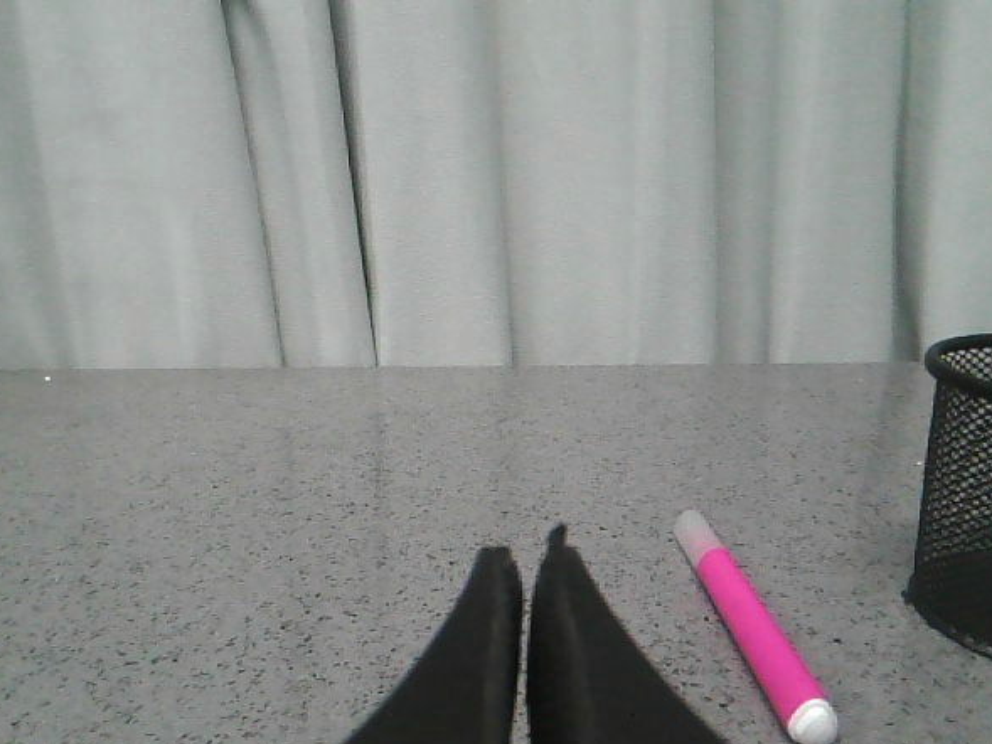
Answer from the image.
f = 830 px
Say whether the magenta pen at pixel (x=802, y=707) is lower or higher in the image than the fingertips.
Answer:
Lower
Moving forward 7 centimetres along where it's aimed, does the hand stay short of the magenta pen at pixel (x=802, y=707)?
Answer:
Yes
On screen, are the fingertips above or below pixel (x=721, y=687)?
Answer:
Above
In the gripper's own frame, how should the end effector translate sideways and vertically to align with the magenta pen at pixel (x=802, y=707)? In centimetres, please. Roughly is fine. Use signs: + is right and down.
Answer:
+8, +11
